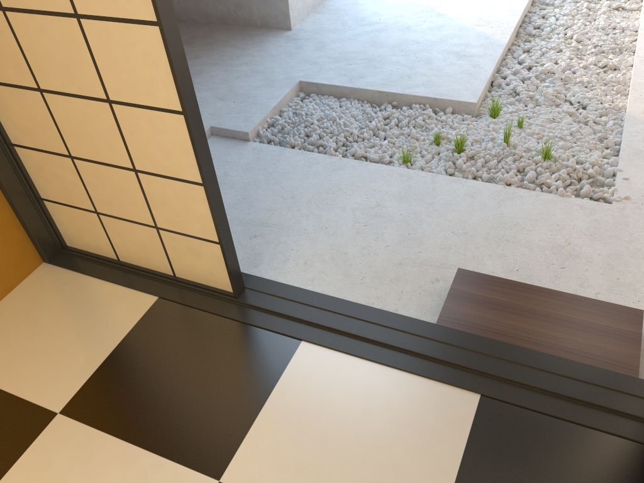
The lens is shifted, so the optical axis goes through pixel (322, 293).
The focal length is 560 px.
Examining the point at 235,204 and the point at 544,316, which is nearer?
the point at 544,316

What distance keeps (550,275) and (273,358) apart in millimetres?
1253

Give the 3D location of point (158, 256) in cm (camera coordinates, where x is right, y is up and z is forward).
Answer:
(-67, 15, 229)

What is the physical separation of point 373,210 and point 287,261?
54 centimetres

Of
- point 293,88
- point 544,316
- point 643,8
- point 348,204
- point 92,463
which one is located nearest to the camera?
point 92,463

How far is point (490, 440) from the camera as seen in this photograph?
1.73 m

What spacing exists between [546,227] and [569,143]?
2.64 feet

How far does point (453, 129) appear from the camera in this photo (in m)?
3.31

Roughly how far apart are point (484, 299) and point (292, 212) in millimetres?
1119

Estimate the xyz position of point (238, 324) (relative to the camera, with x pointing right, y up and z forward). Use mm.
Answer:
(-324, -117, 2157)

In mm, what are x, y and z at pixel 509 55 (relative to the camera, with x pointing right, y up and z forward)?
(1329, 1698, 3945)

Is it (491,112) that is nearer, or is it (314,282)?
(314,282)

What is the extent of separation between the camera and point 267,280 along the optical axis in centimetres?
231

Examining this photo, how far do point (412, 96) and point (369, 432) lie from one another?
2439mm

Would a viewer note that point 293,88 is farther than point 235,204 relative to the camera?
Yes

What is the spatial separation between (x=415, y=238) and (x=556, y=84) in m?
1.79

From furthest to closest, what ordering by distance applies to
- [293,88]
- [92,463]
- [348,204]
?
1. [293,88]
2. [348,204]
3. [92,463]

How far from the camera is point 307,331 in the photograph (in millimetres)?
2097

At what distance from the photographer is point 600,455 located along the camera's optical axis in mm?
1670

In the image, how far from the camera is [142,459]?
1.78m

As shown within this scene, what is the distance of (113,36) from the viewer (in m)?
1.59

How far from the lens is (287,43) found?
4.21m

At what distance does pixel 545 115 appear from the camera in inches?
131
